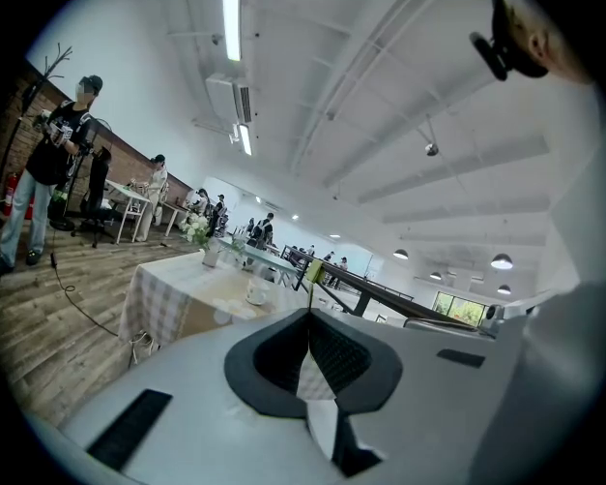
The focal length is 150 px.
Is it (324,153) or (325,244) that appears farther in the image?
(325,244)

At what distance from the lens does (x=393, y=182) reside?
3.349m

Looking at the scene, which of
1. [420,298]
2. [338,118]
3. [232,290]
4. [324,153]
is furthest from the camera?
[420,298]

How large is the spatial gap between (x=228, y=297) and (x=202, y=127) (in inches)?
165.75

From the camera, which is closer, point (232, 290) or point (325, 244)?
point (232, 290)

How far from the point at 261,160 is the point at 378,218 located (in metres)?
4.851

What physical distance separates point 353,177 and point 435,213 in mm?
2759

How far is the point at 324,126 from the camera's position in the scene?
2.464 meters

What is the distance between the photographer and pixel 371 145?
2543 mm

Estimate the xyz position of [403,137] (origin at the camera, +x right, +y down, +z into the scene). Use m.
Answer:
(1.802, -1.866, 1.955)

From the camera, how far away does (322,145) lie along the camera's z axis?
306.7 cm

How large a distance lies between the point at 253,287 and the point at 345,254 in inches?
210.36

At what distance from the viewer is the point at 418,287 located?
552.4 cm

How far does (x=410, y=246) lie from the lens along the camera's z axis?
552.4 cm

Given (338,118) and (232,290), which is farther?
(338,118)

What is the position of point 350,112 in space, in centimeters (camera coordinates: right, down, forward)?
(82.9, -227.2, 197.3)

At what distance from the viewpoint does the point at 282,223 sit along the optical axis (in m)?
5.637

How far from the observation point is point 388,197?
406.8 centimetres

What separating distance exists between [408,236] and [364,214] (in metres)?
2.307

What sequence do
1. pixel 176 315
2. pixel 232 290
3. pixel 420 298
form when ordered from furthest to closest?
pixel 420 298, pixel 232 290, pixel 176 315

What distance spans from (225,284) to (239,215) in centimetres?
590.3

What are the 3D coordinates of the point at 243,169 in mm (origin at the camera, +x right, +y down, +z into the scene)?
(-2037, -2456, 4438)

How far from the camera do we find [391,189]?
3573 mm
